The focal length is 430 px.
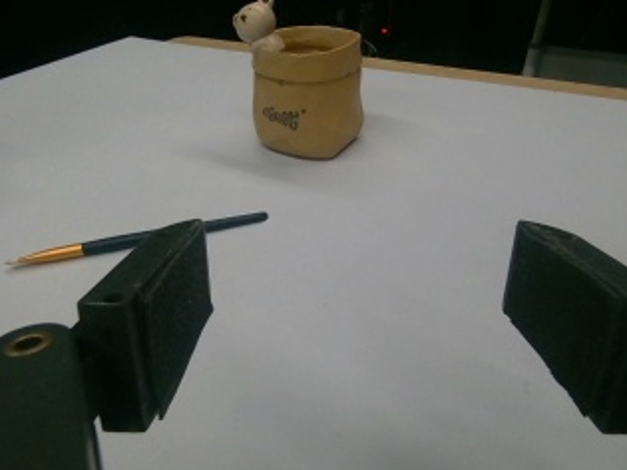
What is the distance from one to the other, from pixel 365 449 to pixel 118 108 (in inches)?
16.24

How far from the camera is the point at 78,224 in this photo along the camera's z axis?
0.283 metres

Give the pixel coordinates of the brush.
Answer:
(136, 237)

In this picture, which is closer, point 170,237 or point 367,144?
point 170,237

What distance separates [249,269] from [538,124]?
268 millimetres

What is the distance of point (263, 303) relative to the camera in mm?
216

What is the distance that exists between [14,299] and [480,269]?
0.805 feet

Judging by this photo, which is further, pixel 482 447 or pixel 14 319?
pixel 14 319

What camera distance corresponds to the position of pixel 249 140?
362 mm

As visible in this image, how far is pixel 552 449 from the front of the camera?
14.9 cm

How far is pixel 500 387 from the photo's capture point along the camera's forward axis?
0.170 metres

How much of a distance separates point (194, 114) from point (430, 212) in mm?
258

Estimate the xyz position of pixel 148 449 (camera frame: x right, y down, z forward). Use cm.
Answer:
(-6.2, 8.0, 16.2)

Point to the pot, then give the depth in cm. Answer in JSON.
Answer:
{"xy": [305, 90], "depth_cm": 29.0}

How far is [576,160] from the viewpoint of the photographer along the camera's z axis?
0.299 metres

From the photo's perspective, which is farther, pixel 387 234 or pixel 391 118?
pixel 391 118

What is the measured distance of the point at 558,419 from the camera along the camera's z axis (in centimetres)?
15.7

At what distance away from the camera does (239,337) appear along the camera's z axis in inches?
7.89

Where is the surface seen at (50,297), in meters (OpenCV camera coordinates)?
(-0.138, 0.033, 0.230)
